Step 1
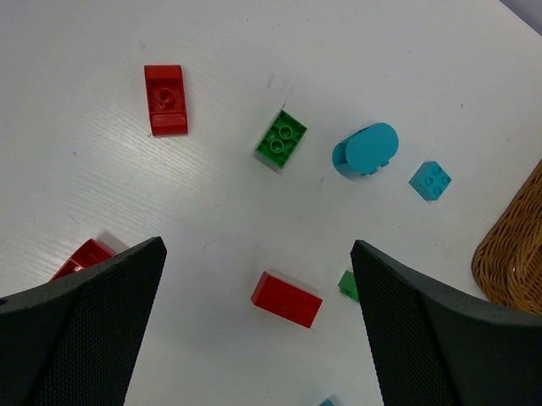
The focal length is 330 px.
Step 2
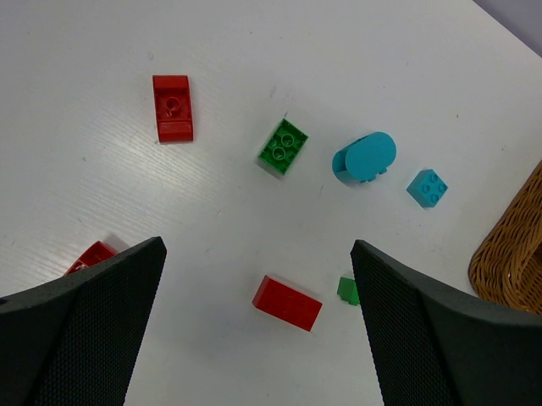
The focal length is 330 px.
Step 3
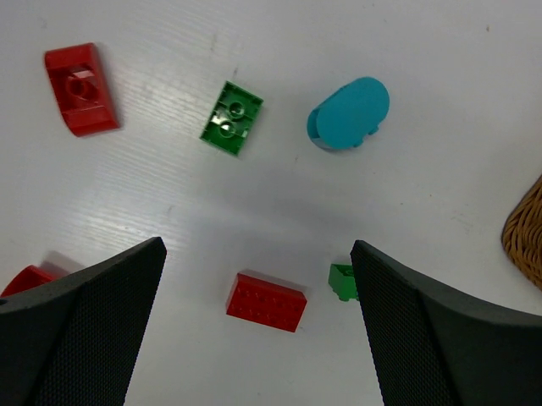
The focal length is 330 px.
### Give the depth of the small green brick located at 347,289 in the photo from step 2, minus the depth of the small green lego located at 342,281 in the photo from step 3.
6.8 cm

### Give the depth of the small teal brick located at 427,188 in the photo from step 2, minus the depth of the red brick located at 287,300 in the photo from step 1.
5.0 cm

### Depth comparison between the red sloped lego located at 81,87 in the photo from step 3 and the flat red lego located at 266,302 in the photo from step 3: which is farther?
the flat red lego

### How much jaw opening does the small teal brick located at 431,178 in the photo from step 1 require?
3.6 cm

